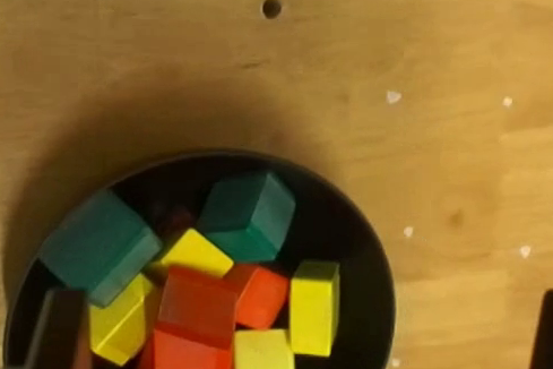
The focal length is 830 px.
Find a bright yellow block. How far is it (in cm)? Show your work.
Position in the image: (317, 277)
Edges: (312, 354), (315, 260)
Size in pixels = √((315 − 312)² + (354 − 260)²) = 94 px
Physical size ≈ 4.3 cm
Distance = focal length × physical size ÷ size in pixels = 830 × 4.3 ÷ 94 = 38.0 cm
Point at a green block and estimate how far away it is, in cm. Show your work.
Position in the image: (245, 215)
Edges: (230, 256), (266, 171)
Size in pixels = √((266 − 230)² + (256 − 171)²) = 92 px
Physical size ≈ 4.1 cm
Distance = focal length × physical size ÷ size in pixels = 830 × 4.1 ÷ 92 = 37.0 cm
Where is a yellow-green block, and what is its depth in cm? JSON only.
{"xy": [120, 323], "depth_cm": 36.8}
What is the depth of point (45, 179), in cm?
37.8
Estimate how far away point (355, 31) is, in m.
0.384
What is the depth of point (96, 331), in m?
0.368
